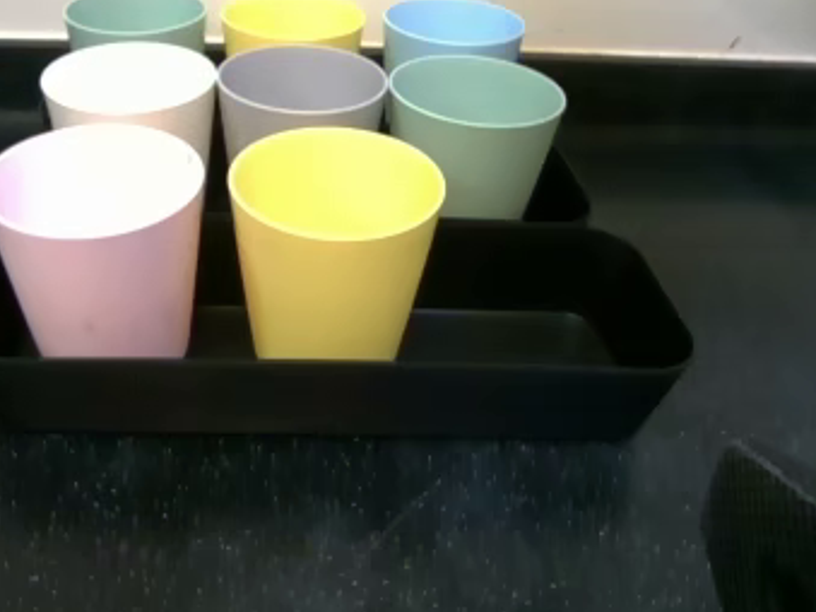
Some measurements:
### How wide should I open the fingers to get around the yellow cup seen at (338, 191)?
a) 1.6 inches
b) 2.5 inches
b

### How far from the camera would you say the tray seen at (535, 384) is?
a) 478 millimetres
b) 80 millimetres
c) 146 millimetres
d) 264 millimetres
d

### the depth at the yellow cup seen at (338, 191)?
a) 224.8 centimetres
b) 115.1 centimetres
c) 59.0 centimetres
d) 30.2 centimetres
d

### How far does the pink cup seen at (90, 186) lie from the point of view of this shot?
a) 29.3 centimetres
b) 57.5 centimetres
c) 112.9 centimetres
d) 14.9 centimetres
a

